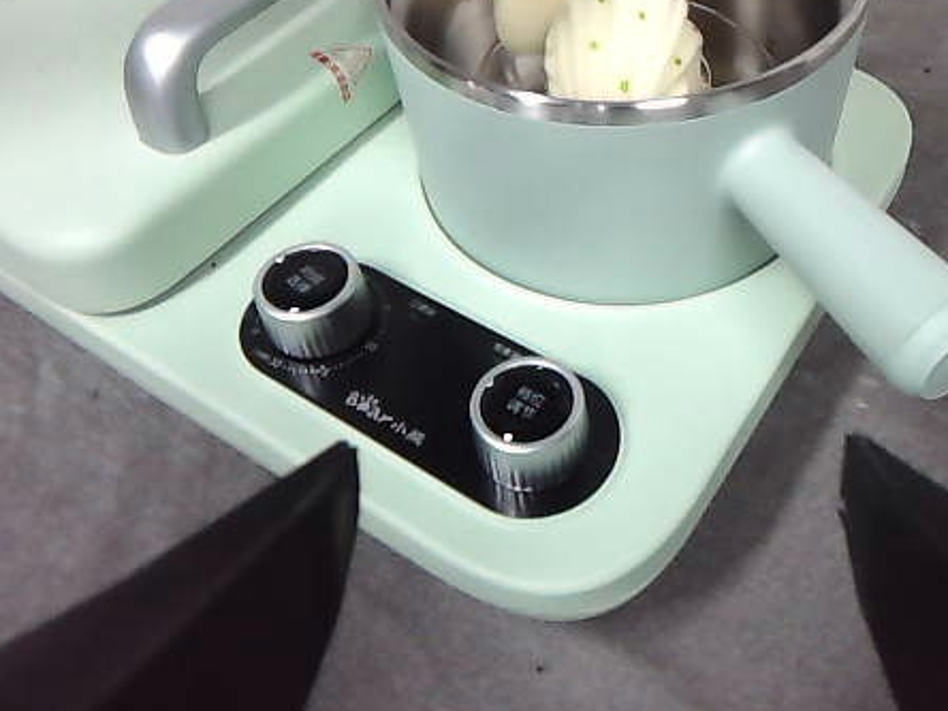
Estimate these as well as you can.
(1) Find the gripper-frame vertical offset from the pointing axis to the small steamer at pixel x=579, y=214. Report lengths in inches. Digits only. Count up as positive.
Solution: -1
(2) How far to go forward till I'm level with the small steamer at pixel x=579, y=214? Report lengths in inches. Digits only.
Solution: 7
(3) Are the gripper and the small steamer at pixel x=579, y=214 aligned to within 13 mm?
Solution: no
